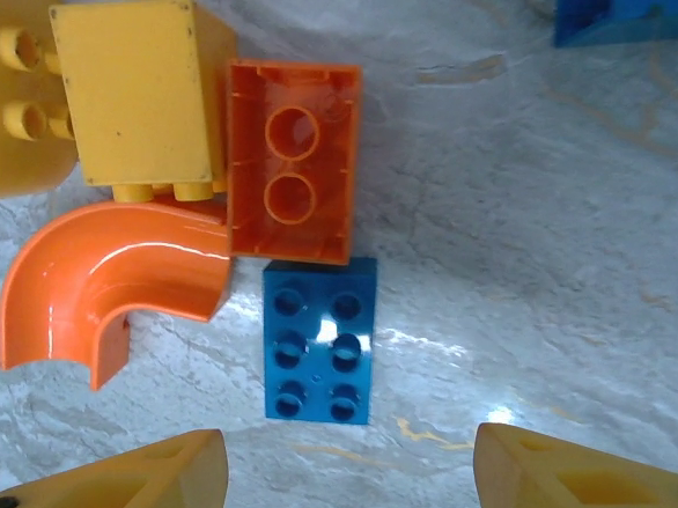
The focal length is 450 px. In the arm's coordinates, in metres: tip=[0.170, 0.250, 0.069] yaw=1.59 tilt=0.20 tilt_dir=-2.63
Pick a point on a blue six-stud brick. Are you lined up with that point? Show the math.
Blue six-stud brick: pixel (319, 340)
Going straight down, the gripper lands at: (362, 368)
Offset right in the picture ≈ -0.012 m
Offset up in the picture ≈ 0.008 m
Picture right, in the arm's axes = (cos(yaw), sin(yaw)) = (cos(1.59), sin(1.59)) = (-0.019, 1.000)
Picture up, in the arm's axes = (-sin(yaw), cos(yaw)) = (-1.000, -0.019)
Move = offset right * picture right + offset up * picture up = -0.012 * (-0.019, 1.000) + 0.008 * (-1.000, -0.019) = (-0.008, -0.012) m
Goal = tip + move = (0.170, 0.250) + (-0.008, -0.012) = (0.162, 0.238) m
Length of the move = sqrt((-0.008)^2 + (-0.012)^2) = 0.014 m
Lined up (within 0.02 m)? 0.014 < 0.02, so yes
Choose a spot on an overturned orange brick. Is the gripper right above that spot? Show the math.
Overturned orange brick: pixel (293, 162)
Going straight down, the gripper lands at: (362, 368)
Offset right in the picture ≈ -0.017 m
Offset up in the picture ≈ 0.057 m
Picture right, in the arm's axes = (cos(yaw), sin(yaw)) = (cos(1.59), sin(1.59)) = (-0.019, 1.000)
Picture up, in the arm's axes = (-sin(yaw), cos(yaw)) = (-1.000, -0.019)
Move = offset right * picture right + offset up * picture up = -0.017 * (-0.019, 1.000) + 0.057 * (-1.000, -0.019) = (-0.057, -0.018) m
Goal = tip + move = (0.170, 0.250) + (-0.057, -0.018) = (0.113, 0.232) m
Length of the move = sqrt((-0.057)^2 + (-0.018)^2) = 0.060 m
Lined up (within 0.02 m)? 0.060 >= 0.02, so no
